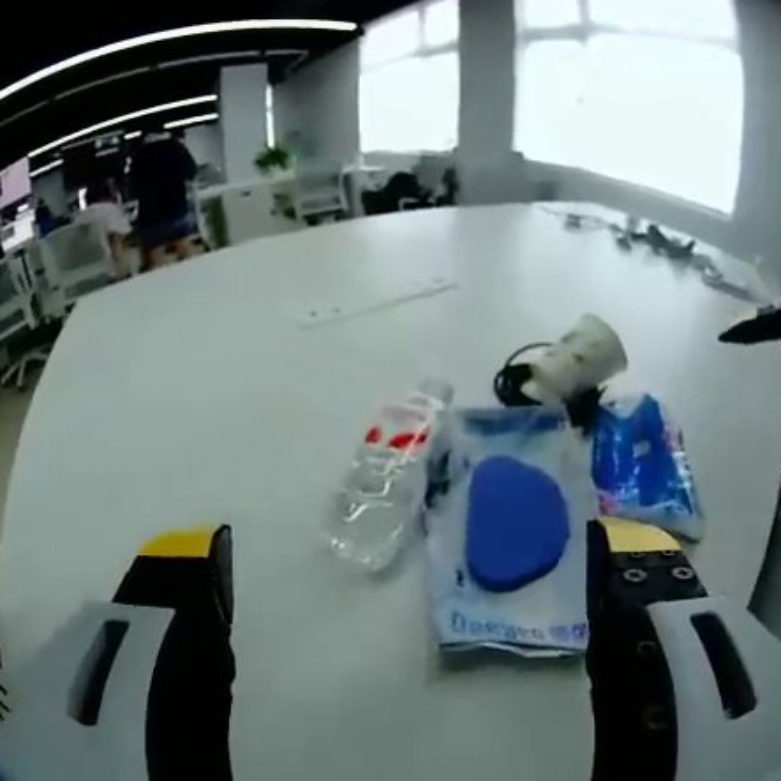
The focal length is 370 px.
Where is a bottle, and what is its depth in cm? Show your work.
Position in the image: (374, 508)
Edges: (356, 453), (426, 486)
Size in the image = √((426 - 356)² + (486 - 453)²) = 77 px
Real size ≈ 5.2 cm
Depth = focal length × real size / size in the image = 370 × 5.2 / 77 = 25.0 cm
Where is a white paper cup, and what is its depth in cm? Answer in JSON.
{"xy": [586, 357], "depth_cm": 31.8}
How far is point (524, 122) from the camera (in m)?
2.286
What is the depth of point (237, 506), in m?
0.262
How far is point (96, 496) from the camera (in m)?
0.251
